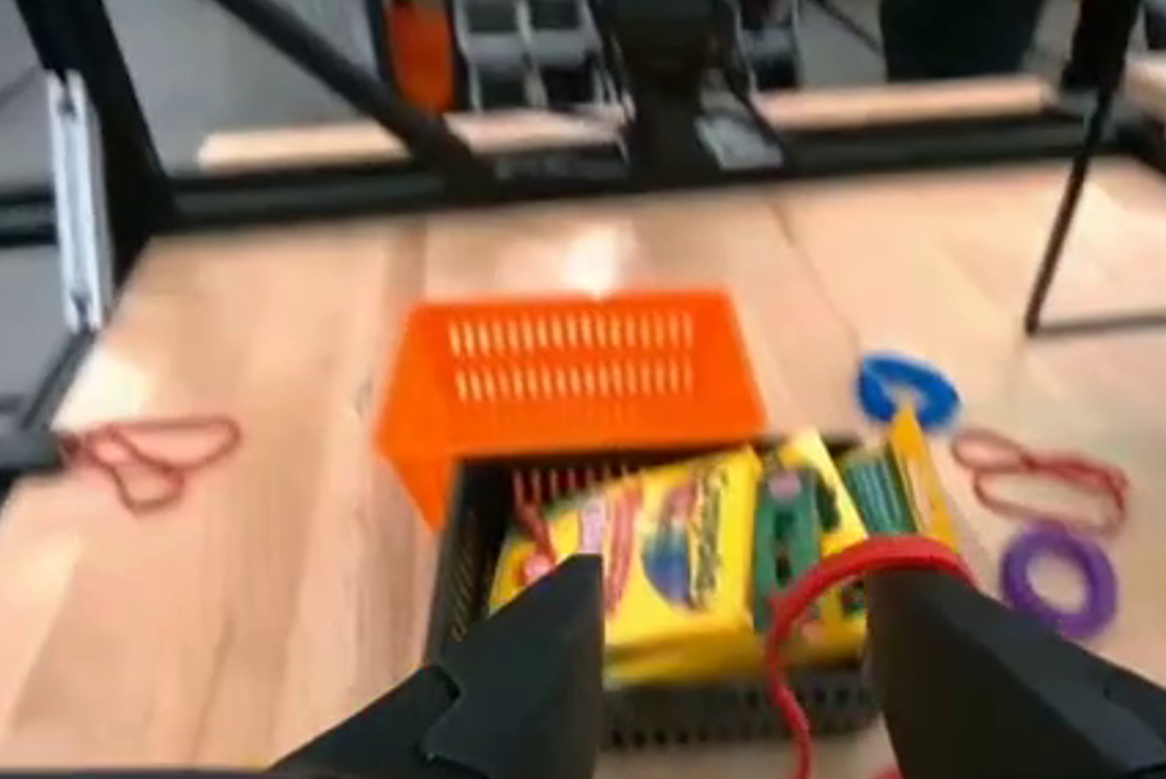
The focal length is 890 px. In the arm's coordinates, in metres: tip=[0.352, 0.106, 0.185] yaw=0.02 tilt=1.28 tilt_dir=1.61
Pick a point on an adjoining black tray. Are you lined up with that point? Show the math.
Adjoining black tray: pixel (694, 711)
Spot straight below the gripper: below the picture
Gap right in the picture ≈ -0.007 m
Gap up in the picture ≈ 0.091 m
Picture right, in the arm's axes = (cos(yaw), sin(yaw)) = (cos(0.02), sin(0.02)) = (1.000, 0.020)
Picture up, in the arm's axes = (-sin(yaw), cos(yaw)) = (-0.020, 1.000)
Move = gap right × picture right + gap up × picture up = -0.007 × (1.000, 0.020) + 0.091 × (-0.020, 1.000) = (-0.009, 0.091) m
New position = tip + move = (0.352, 0.106) + (-0.009, 0.091) = (0.343, 0.197) m
Length of the move = √((-0.009)² + 0.091²) = 0.091 m
Lined up (within 0.02 m)? 0.091 ≥ 0.02, so no
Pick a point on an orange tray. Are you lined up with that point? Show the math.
Orange tray: pixel (543, 375)
Spot straight below the gripper: below the picture
Gap right in the picture ≈ -0.075 m
Gap up in the picture ≈ 0.291 m
Picture right, in the arm's axes = (cos(yaw), sin(yaw)) = (cos(0.02), sin(0.02)) = (1.000, 0.020)
Picture up, in the arm's axes = (-sin(yaw), cos(yaw)) = (-0.020, 1.000)
Move = gap right × picture right + gap up × picture up = -0.075 × (1.000, 0.020) + 0.291 × (-0.020, 1.000) = (-0.081, 0.289) m
New position = tip + move = (0.352, 0.106) + (-0.081, 0.289) = (0.271, 0.395) m
Length of the move = √((-0.081)² + 0.289²) = 0.300 m
Lined up (within 0.02 m)? 0.300 ≥ 0.02, so no
